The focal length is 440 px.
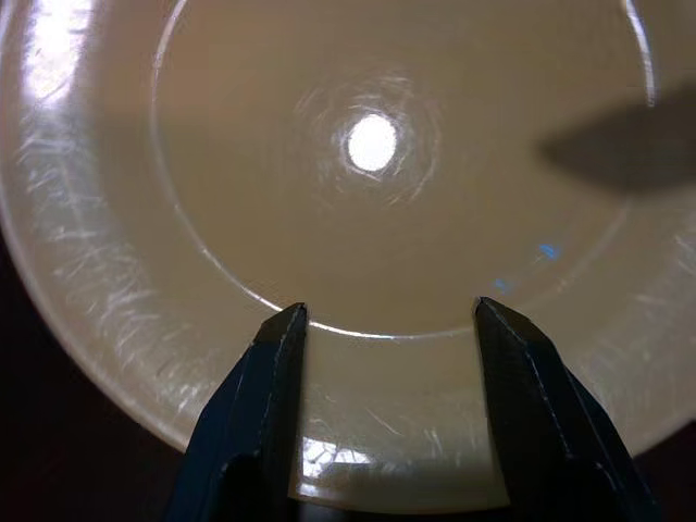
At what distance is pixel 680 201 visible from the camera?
0.343ft

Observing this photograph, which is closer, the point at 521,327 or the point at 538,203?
the point at 521,327

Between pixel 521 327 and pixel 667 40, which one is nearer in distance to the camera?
pixel 521 327

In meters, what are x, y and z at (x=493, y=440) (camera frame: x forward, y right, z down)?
(0.096, 0.031, 0.039)

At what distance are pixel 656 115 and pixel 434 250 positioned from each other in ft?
0.217

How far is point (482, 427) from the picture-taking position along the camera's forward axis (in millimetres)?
98

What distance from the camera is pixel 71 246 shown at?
0.345 feet

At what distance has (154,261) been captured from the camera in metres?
0.111

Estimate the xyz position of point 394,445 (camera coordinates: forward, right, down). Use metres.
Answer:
(0.097, 0.010, 0.040)

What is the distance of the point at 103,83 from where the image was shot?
0.115m

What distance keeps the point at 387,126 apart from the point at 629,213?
0.212ft

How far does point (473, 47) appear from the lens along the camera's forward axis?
0.375 feet

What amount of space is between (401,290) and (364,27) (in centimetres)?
6.8

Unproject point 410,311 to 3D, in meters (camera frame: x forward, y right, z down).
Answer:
(0.111, 0.015, 0.013)

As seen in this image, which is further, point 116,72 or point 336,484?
point 116,72

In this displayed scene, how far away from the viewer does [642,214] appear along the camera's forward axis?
0.109 metres

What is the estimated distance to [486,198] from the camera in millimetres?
114

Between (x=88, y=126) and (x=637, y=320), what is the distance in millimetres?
142

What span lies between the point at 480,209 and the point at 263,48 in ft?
0.228

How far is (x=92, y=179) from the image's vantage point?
0.111 metres
